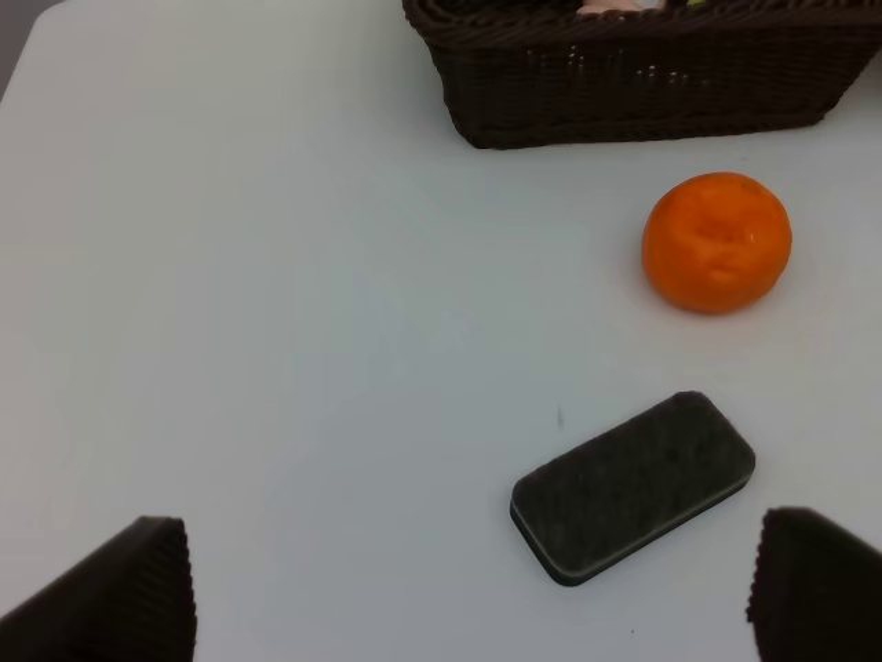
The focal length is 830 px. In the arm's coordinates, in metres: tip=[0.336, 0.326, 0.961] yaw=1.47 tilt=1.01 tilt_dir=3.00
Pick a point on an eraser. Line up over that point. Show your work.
Eraser: pixel (634, 486)
Where the gripper would land: below the picture
Offset right in the picture ≈ 0.096 m
Offset up in the picture ≈ 0.112 m
Picture right, in the arm's axes = (cos(yaw), sin(yaw)) = (cos(1.47), sin(1.47)) = (0.101, 0.995)
Picture up, in the arm's axes = (-sin(yaw), cos(yaw)) = (-0.995, 0.101)
Move = offset right × picture right + offset up × picture up = 0.096 × (0.101, 0.995) + 0.112 × (-0.995, 0.101) = (-0.102, 0.107) m
New position = tip + move = (0.336, 0.326) + (-0.102, 0.107) = (0.234, 0.433) m
Distance to move = √((-0.102)² + 0.107²) = 0.148 m
Already lined up (within 0.02 m)? 0.148 ≥ 0.02, so no
